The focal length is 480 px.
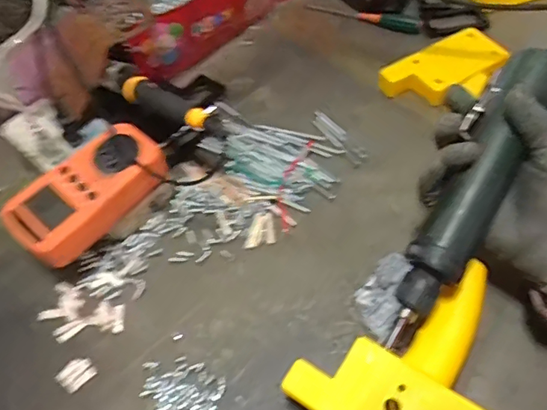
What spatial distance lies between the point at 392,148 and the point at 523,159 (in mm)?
150

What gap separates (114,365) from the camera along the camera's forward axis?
382 millimetres

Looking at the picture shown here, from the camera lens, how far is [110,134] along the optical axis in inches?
16.67

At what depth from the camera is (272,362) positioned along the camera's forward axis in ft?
1.224

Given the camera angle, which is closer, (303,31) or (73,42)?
(73,42)

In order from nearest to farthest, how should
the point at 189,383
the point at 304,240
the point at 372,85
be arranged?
the point at 189,383
the point at 304,240
the point at 372,85

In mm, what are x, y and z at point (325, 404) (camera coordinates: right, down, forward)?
(34, 130, 309)

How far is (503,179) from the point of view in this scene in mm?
332

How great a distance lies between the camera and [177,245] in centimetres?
43.6

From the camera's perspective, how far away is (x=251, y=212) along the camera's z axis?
446 mm

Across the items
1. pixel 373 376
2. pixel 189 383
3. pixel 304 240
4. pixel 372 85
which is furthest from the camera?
pixel 372 85

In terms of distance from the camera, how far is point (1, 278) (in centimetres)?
43.2

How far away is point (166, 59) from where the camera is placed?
531 millimetres

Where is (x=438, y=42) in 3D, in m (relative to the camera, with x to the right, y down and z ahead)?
(0.179, -0.175, 0.510)

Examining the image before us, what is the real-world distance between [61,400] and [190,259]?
0.478 ft

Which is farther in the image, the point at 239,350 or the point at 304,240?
the point at 304,240

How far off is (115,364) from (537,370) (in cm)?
32.0

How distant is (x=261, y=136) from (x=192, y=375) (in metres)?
0.238

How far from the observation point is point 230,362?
1.231ft

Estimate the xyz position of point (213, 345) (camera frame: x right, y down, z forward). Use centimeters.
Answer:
(-4.8, 11.3, 38.4)

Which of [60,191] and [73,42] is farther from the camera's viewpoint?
[73,42]

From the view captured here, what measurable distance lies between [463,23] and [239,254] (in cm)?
38.0

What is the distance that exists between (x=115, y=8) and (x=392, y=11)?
31.4cm
